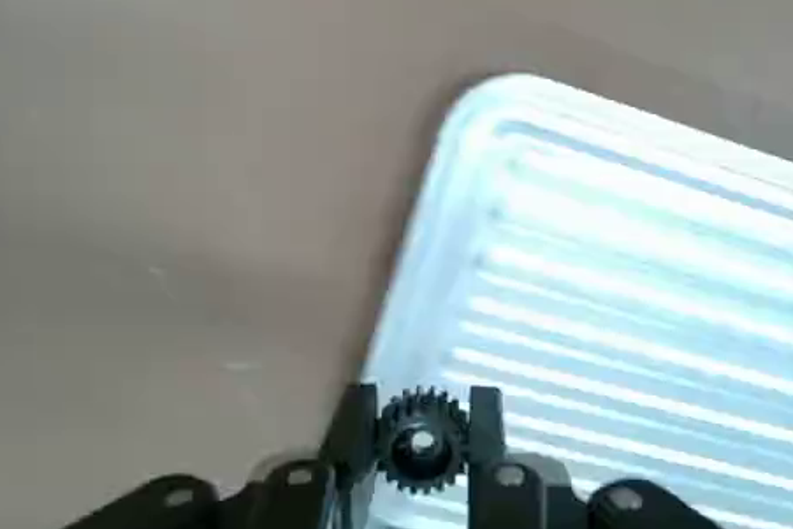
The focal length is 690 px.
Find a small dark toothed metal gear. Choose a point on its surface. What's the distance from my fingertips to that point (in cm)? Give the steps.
Where the fingertips would meet: pixel (425, 422), depth ≈ 15.6 cm
Small dark toothed metal gear: pixel (421, 429), depth ≈ 15.0 cm
Forward = object depth - fingertip depth = 15.0 - 15.6 = -0.6 cm
Right of the fingertips ≈ -0.1 cm
Down from the fingertips ≈ 0.0 cm
Straight-line distance = √(forward² + right² + down²) = √((-0.6)² + (-0.1)² + 0.0²) = 0.6 cm
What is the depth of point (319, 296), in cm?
24.5
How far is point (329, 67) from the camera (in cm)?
23.3
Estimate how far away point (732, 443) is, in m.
0.273
